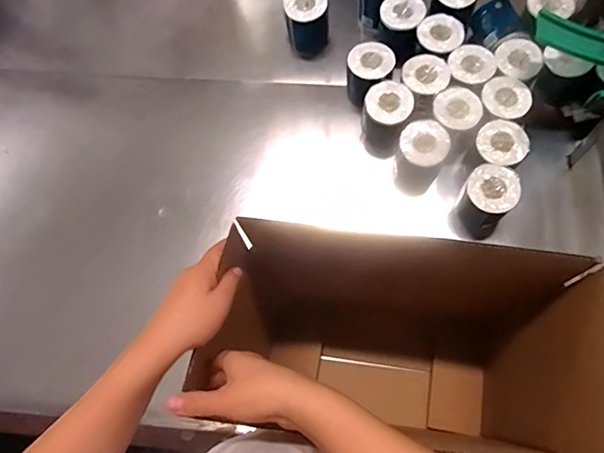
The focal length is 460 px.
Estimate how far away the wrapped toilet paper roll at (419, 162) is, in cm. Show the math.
Opposite edges: (436, 122), (400, 190)
Real span ≈ 15.6 cm
Apparent span = √((436 - 400)² + (190 - 122)²) = 77 px
Distance from the camera = focal length × real span / apparent span = 460 × 15.6 / 77 = 93.2 cm
